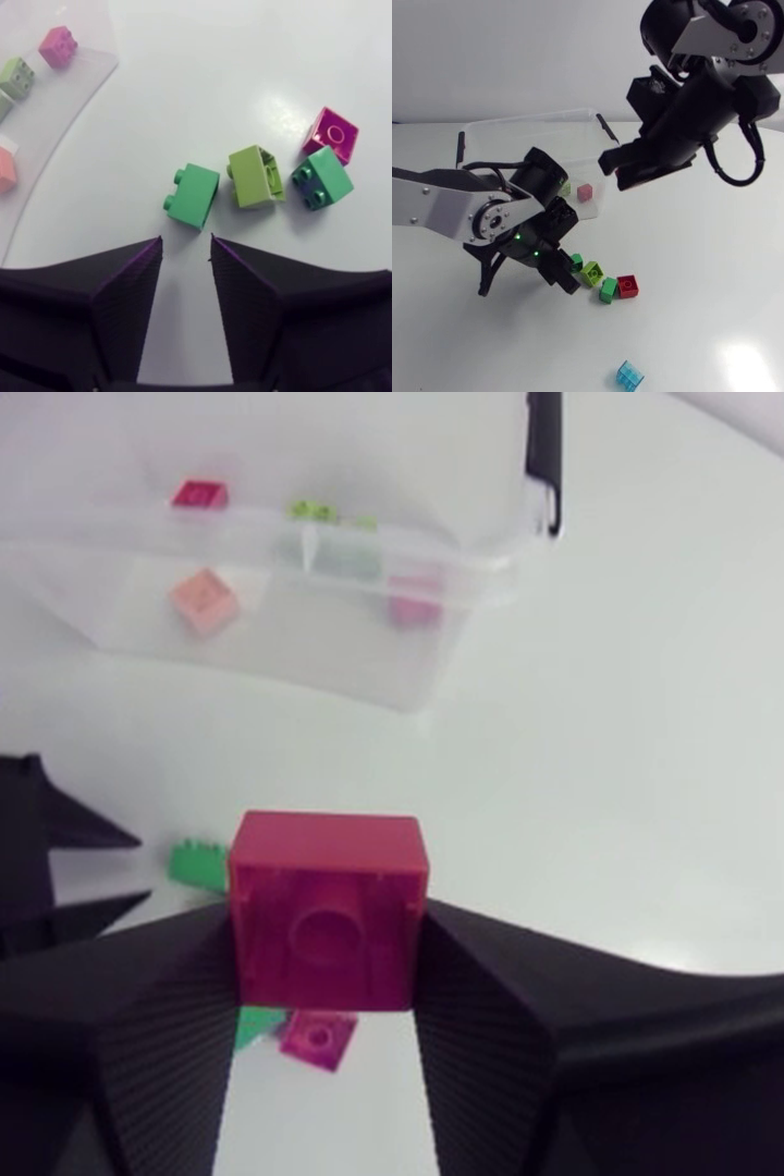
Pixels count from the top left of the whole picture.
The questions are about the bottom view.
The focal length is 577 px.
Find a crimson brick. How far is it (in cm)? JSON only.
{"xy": [330, 903], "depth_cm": 8.8}
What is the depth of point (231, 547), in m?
0.174
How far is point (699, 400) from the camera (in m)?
0.407
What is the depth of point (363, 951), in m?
0.091
